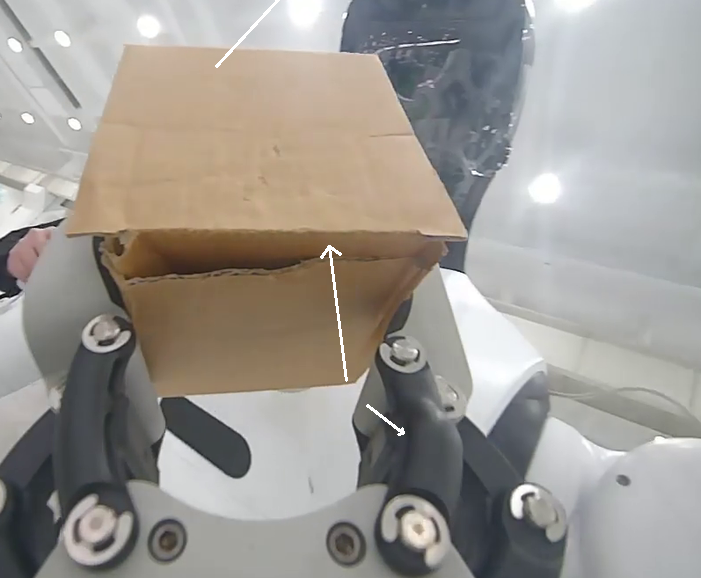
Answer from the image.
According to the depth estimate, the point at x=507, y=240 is 8.95 meters from the camera.
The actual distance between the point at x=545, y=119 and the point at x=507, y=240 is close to 2.39 meters.
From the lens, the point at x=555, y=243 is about 8.82 meters away.
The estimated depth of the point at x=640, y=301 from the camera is 8.59 meters.
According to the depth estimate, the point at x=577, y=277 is 8.69 meters from the camera.
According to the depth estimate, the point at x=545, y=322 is 9.42 meters from the camera.
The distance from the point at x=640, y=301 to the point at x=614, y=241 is 1.17 meters.
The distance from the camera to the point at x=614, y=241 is 8.45 meters.
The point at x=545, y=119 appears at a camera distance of 7.44 meters.
